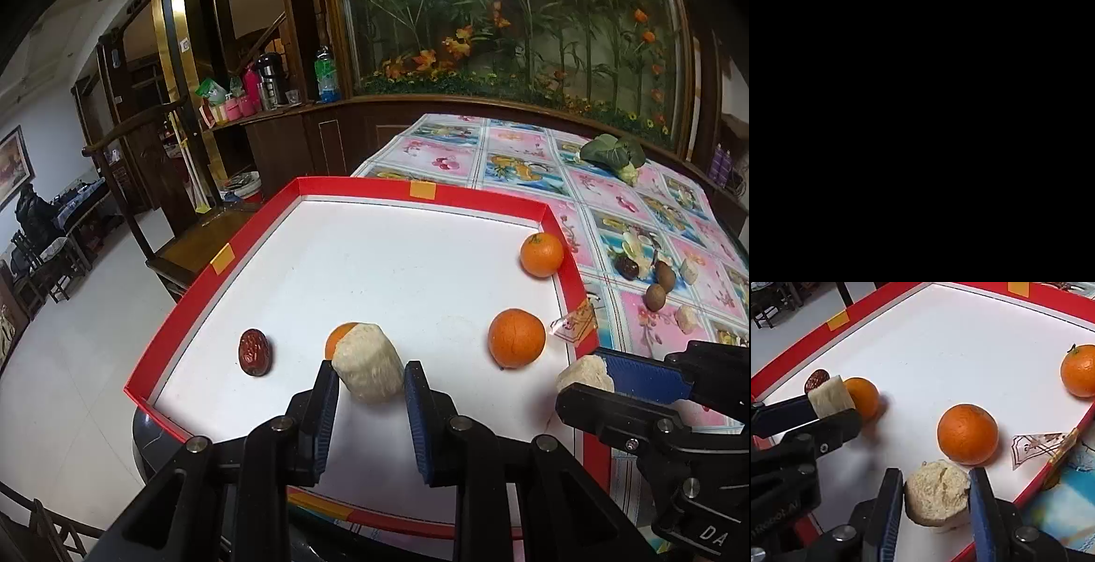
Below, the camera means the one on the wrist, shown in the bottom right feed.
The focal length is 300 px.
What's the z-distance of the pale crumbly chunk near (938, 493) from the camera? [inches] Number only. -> 4.6
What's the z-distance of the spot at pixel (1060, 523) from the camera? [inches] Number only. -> 5.3
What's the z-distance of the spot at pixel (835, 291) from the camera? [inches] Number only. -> 123.3
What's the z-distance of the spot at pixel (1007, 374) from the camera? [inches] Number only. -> 8.2
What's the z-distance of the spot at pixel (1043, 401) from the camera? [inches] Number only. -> 7.3
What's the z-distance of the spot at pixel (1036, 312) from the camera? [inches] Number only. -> 9.9
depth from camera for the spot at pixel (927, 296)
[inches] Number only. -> 12.9
